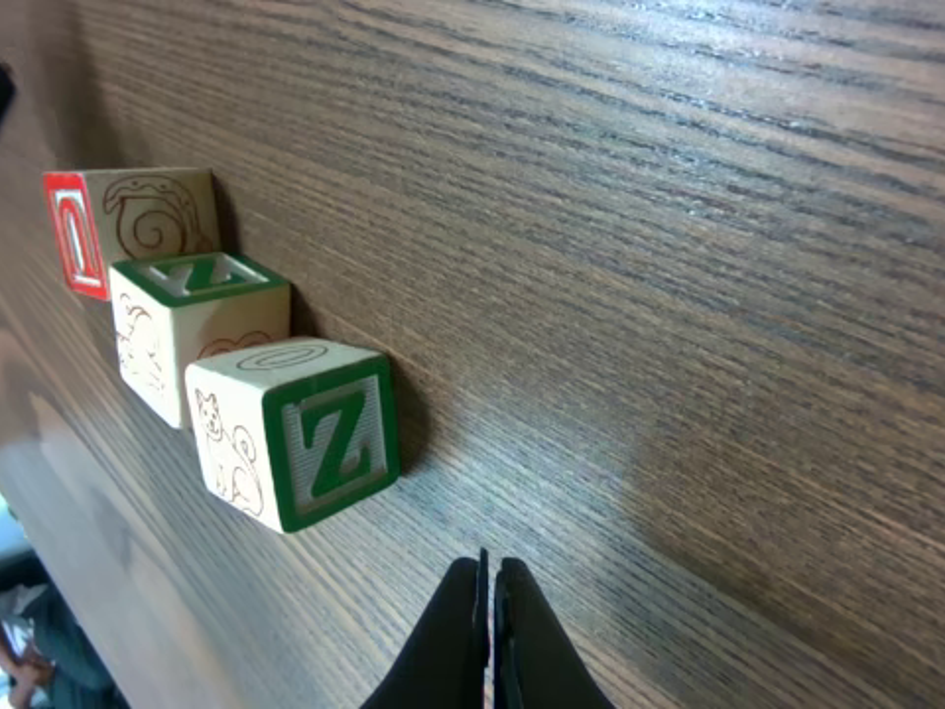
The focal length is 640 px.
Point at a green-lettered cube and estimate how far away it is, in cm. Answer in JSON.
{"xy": [292, 406], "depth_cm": 11.8}
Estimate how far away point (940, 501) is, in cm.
7.3
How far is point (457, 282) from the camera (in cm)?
11.5
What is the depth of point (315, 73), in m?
0.13
